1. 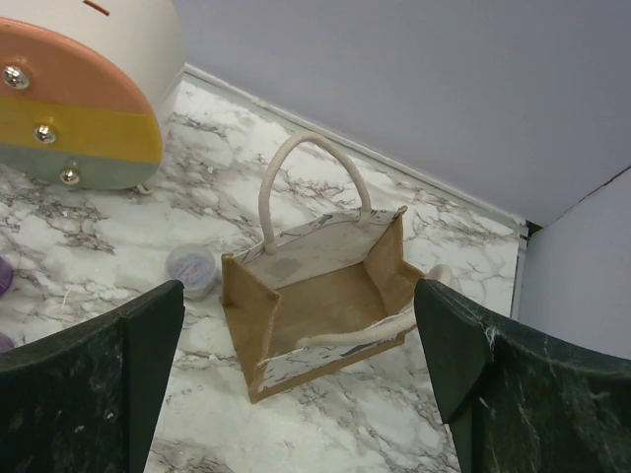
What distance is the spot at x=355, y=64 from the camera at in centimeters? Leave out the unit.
57.7
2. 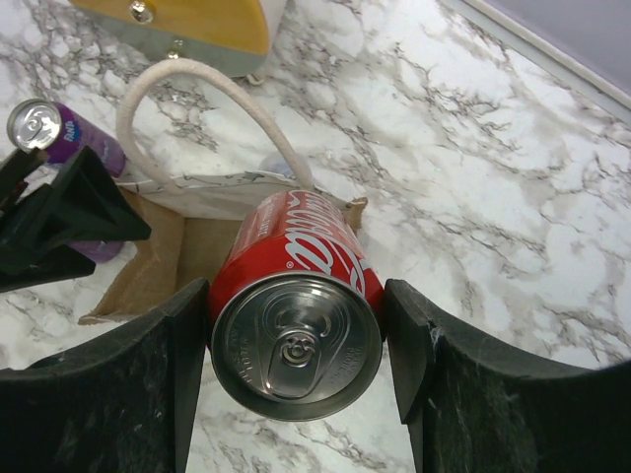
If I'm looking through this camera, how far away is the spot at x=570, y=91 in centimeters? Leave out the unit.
46.8
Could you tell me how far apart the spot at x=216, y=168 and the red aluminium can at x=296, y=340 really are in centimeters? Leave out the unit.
39.2
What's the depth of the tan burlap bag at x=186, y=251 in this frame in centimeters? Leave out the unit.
46.0
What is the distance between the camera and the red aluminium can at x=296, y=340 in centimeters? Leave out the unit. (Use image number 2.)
12.1
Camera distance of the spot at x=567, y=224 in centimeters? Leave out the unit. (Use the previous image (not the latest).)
63.4
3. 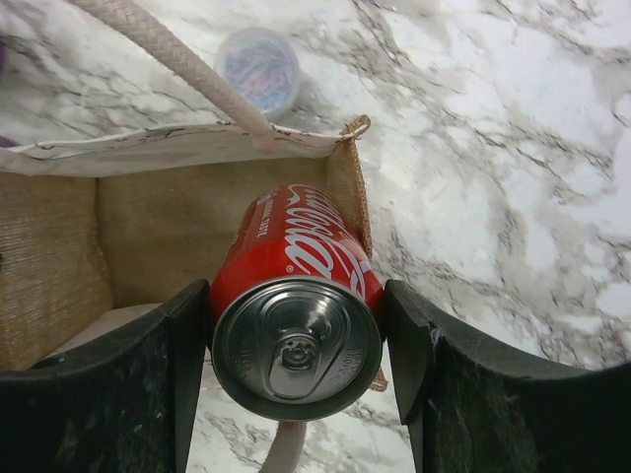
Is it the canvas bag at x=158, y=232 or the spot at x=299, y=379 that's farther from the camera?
canvas bag at x=158, y=232
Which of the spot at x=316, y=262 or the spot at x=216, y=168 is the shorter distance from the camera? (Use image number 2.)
spot at x=316, y=262
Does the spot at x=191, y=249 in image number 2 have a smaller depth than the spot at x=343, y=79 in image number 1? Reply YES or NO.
YES
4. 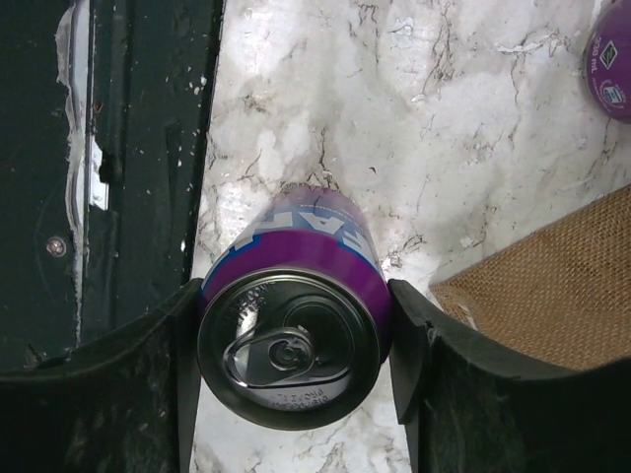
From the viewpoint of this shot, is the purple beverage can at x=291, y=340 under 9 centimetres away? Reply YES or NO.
NO
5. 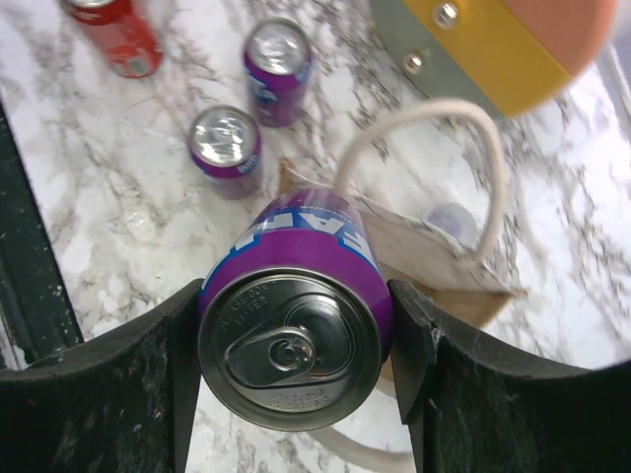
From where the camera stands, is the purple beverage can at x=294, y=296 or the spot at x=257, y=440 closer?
purple beverage can at x=294, y=296
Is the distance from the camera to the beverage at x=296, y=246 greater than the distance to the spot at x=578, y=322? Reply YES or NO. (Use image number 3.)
NO
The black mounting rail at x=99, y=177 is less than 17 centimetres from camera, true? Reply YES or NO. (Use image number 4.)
NO
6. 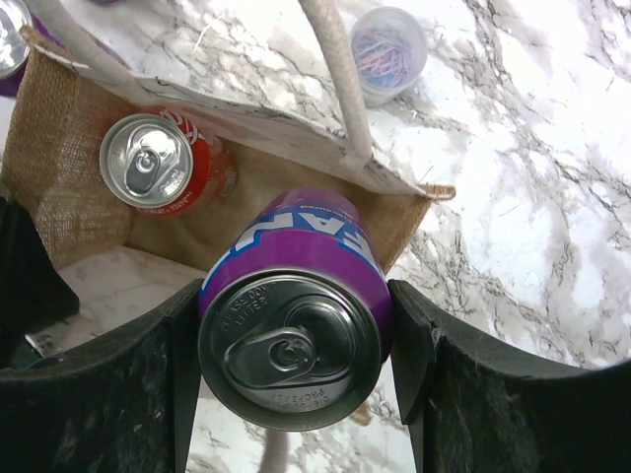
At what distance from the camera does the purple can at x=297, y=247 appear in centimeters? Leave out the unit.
11.7
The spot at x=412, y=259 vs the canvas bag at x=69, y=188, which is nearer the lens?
canvas bag at x=69, y=188
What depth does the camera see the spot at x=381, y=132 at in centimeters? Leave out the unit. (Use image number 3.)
32.6
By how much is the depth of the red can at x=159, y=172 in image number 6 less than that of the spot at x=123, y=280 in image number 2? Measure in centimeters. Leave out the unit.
10.9
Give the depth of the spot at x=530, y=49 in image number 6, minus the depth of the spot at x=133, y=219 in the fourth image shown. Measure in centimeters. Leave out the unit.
10.8
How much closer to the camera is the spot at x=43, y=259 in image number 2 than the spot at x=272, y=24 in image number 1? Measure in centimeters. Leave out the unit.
28.7
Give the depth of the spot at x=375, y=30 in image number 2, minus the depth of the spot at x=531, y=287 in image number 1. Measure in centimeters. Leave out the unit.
-14.7
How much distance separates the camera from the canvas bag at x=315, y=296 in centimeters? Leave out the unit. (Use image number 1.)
53.7
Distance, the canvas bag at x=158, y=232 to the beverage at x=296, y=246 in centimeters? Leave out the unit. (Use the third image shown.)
24.4
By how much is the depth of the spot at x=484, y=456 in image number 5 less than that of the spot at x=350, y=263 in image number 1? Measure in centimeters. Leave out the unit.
48.6
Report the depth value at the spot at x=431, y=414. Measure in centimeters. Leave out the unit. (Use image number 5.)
9.1
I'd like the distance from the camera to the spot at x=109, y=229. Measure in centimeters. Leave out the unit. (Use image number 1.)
52.1
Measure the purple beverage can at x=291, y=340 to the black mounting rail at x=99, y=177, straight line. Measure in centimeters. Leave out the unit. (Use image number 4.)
16.9
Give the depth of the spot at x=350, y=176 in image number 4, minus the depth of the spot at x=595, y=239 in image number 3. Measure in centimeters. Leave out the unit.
-13.8
